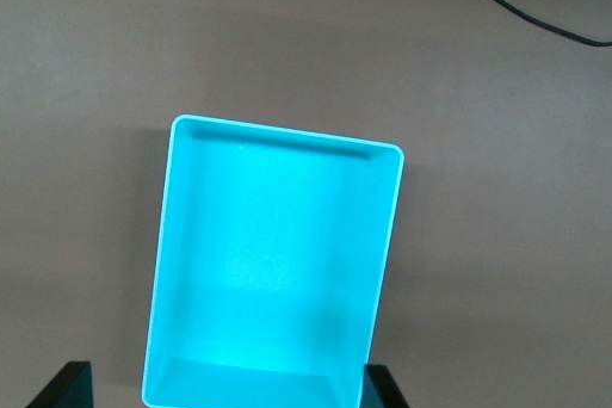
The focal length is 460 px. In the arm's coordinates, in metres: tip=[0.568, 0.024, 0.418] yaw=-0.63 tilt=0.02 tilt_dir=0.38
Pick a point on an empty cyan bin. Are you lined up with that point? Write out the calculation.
Empty cyan bin: pixel (271, 395)
Spot straight below the gripper: (246, 220)
Error right in the picture ≈ 0.026 m
Error up in the picture ≈ -0.200 m
Picture right, in the arm's axes = (cos(yaw), sin(yaw)) = (cos(-0.63), sin(-0.63)) = (0.808, -0.589)
Picture up, in the arm's axes = (-sin(yaw), cos(yaw)) = (0.589, 0.808)
Move = error right × picture right + error up × picture up = 0.026 × (0.808, -0.589) + (-0.200) × (0.589, 0.808) = (-0.097, -0.177) m
New position = tip + move = (0.568, 0.024) + (-0.097, -0.177) = (0.471, -0.153) m
Distance to move = √((-0.097)² + (-0.177)²) = 0.202 m
Lined up (within 0.02 m)? 0.202 ≥ 0.02, so no
